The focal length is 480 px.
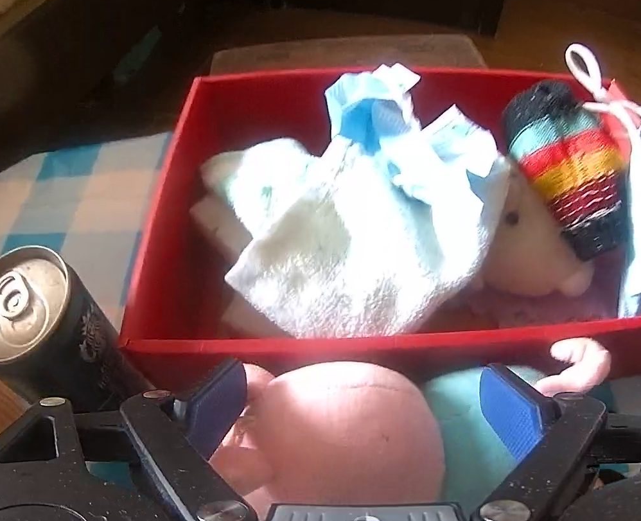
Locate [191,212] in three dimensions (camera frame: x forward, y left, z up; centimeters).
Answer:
(25.3, 7.0, 2.6)

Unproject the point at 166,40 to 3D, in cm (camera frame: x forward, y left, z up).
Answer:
(97.3, 36.0, 49.7)

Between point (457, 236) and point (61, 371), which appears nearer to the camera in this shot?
point (61, 371)

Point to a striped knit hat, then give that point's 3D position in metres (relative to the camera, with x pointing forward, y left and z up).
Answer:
(573, 174), at (0.194, -0.114, 0.040)

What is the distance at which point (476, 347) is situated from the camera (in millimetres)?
170

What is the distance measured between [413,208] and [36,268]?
0.548 ft

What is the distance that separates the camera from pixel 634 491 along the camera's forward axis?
56 millimetres

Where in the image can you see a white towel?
(342,264)

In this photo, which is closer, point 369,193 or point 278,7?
point 369,193

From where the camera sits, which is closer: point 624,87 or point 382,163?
point 382,163

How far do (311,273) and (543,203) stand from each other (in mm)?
116

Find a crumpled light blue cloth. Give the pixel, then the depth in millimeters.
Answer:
[374, 116], 221 millimeters

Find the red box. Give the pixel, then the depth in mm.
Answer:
[432, 341], 171 mm

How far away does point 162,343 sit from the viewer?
17.7 centimetres

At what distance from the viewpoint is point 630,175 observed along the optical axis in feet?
0.62

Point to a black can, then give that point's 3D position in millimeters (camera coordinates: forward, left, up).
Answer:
(47, 315), at (159, 103, -20)

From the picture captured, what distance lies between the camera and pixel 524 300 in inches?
9.06

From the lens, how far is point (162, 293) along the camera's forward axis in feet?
0.69

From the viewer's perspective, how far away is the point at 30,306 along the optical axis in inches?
6.32

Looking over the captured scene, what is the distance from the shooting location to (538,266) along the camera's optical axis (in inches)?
8.60

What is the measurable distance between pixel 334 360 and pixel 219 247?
3.89 inches

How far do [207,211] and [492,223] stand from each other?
14.6 cm
